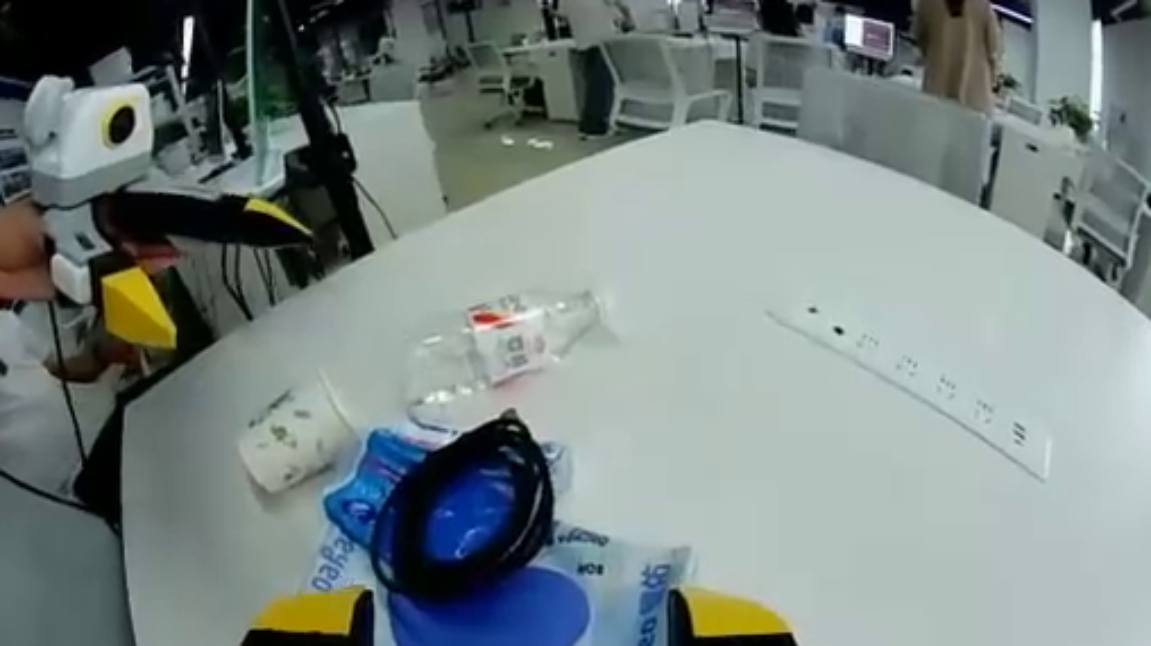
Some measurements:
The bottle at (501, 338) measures 59 mm across.
